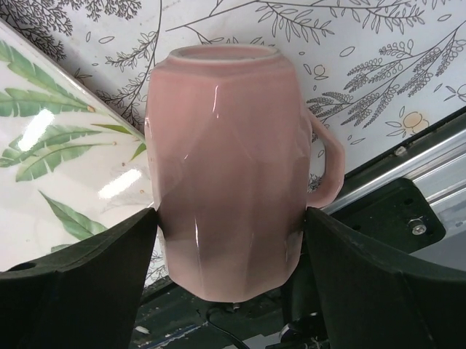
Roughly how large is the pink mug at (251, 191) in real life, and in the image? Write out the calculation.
Actual size ≈ 12.2 cm
Edges: (227, 45), (268, 289)
Size in the image = √((268 - 227)² + (289 - 45)²) = 247 px
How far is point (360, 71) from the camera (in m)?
0.156
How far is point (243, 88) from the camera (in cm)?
10.5
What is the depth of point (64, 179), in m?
0.201
